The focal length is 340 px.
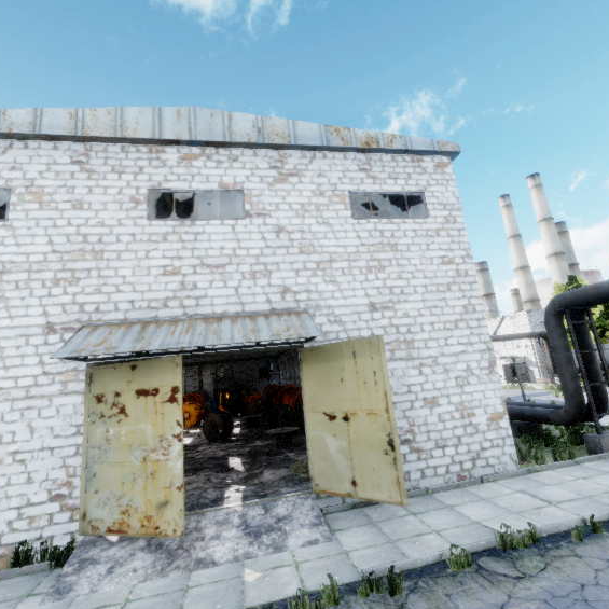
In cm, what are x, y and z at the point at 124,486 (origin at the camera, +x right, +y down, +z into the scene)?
(-416, 420, 826)

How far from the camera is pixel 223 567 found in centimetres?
702

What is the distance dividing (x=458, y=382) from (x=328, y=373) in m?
4.53

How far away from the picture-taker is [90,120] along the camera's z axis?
33.8ft

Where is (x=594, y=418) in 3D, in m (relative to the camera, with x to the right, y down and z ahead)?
(9.60, 3.76, 11.33)

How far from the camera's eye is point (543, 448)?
12538mm

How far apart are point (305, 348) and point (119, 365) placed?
4.86 m

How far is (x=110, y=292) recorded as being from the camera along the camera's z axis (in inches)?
381

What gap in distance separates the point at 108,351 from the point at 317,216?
23.4 feet

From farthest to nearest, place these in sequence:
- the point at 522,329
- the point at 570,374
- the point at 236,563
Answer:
the point at 522,329 → the point at 570,374 → the point at 236,563

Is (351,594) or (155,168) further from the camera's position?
(155,168)

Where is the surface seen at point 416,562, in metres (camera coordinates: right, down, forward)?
(1.98, 4.53, 6.21)

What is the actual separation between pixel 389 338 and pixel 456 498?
177 inches

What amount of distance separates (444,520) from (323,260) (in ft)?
24.5

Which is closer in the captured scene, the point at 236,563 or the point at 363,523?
the point at 236,563

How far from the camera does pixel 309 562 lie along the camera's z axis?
6.83 m

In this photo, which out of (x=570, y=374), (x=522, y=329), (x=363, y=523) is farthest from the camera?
(x=522, y=329)

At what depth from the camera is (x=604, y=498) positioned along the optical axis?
8.02 metres

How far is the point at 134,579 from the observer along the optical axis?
6931 millimetres

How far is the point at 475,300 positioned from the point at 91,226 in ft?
40.3

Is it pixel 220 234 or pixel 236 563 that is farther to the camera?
pixel 220 234

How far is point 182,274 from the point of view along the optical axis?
10.1 metres

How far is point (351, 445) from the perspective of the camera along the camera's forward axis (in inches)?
347
